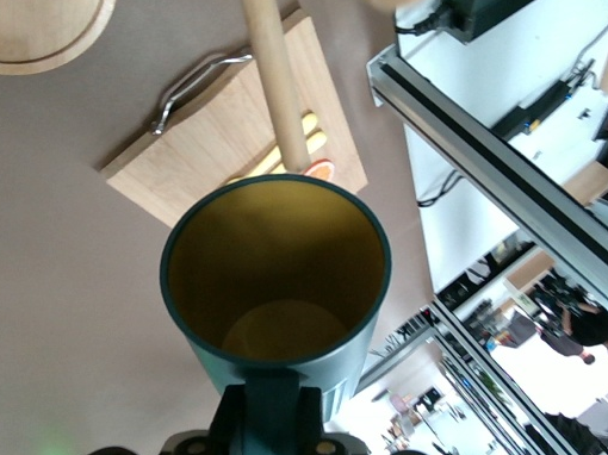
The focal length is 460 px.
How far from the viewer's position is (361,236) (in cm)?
17.7

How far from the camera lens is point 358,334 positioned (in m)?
0.140

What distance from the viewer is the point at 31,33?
0.311 metres

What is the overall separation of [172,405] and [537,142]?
3.294 ft

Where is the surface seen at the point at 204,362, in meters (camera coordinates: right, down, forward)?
(-0.034, 0.046, 0.154)

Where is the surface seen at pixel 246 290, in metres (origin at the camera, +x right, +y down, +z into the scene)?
(-0.027, 0.030, 0.216)

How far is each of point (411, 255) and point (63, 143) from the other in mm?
908

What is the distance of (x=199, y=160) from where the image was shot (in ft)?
1.549

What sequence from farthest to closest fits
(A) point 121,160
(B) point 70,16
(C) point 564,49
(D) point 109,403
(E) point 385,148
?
(C) point 564,49 → (D) point 109,403 → (E) point 385,148 → (A) point 121,160 → (B) point 70,16

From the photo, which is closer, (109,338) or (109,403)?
(109,338)

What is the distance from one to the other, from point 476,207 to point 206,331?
110.6cm

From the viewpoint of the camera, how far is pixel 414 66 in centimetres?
60.7

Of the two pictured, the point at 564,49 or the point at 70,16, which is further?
the point at 564,49

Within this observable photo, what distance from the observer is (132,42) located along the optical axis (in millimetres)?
366

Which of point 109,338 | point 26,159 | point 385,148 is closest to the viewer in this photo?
point 26,159

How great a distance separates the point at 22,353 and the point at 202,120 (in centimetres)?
36.8

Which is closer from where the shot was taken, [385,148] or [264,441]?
[264,441]

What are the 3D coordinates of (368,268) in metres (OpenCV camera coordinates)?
(0.025, 0.016, 0.178)

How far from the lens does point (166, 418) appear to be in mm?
967

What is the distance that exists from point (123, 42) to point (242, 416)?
1.056 ft

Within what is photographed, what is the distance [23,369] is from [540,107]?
0.980 meters

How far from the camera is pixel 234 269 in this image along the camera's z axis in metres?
0.204

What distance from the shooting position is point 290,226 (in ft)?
0.647
